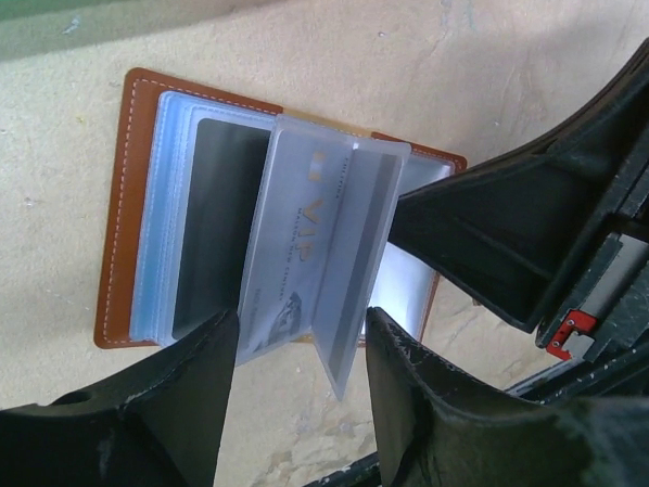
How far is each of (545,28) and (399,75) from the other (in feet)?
0.29

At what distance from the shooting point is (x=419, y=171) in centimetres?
20.6

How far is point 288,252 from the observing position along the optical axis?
0.560 feet

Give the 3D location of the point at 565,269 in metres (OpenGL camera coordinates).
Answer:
(0.081, -0.009, -0.141)

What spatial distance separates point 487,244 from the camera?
6.35 inches

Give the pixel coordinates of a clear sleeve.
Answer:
(346, 296)

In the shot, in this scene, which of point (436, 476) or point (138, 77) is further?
point (138, 77)

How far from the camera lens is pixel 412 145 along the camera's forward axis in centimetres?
20.0

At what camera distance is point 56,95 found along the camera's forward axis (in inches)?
5.56

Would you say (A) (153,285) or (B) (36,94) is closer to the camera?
(B) (36,94)

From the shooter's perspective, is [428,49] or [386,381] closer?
[386,381]

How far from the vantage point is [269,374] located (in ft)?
0.68

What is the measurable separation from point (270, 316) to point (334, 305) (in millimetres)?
27

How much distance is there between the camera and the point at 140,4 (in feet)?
0.47

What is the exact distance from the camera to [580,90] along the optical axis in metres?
0.23

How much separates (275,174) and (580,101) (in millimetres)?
191

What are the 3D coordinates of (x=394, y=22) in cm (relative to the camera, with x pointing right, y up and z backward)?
(3.0, 9.6, -18.1)

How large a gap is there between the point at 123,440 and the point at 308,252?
124 millimetres
